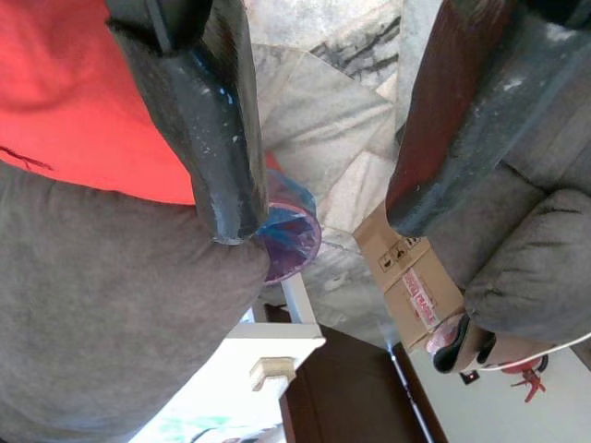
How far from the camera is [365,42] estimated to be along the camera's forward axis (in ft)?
2.588

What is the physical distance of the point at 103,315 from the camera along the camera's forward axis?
35.6 centimetres

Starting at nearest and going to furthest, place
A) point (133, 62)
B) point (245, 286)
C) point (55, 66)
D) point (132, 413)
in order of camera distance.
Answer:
1. point (133, 62)
2. point (55, 66)
3. point (245, 286)
4. point (132, 413)

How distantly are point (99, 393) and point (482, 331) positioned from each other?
0.755m

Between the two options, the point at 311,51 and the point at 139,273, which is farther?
the point at 311,51

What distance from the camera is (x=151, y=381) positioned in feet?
1.479

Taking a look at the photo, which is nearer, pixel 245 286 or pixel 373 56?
pixel 245 286

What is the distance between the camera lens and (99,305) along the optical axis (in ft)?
1.148

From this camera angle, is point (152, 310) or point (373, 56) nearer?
point (152, 310)

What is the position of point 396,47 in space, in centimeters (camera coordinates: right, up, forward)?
(22.1, 40.2, 81.2)

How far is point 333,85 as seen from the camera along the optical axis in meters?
0.843

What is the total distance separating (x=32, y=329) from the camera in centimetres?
38.5

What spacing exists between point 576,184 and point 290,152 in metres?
0.610

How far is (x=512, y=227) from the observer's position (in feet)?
2.129

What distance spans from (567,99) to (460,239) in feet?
0.976

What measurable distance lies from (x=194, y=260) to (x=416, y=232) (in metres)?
0.290

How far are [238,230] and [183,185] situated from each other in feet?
0.831

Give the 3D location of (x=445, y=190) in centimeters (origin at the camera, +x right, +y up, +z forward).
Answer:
(3.0, 0.7, 7.4)

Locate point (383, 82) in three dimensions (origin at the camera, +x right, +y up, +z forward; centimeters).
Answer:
(20.4, 34.4, 86.6)

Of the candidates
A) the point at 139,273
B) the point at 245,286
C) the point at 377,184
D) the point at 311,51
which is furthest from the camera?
the point at 377,184

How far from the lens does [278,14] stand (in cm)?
70.9

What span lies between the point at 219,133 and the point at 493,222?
2.392ft

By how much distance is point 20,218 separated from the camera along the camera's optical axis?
33.0 cm
